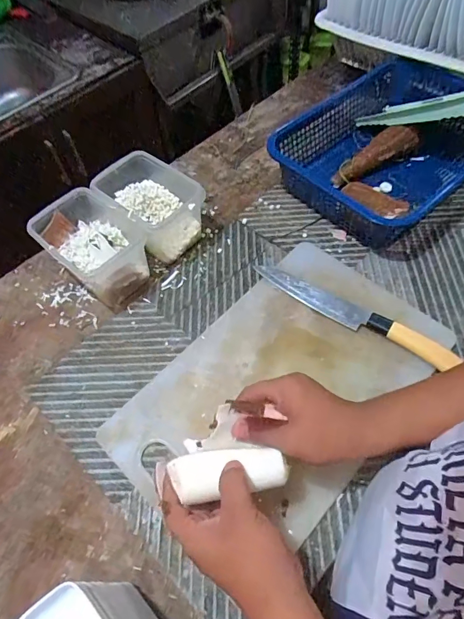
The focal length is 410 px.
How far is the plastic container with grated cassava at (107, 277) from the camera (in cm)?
59.7
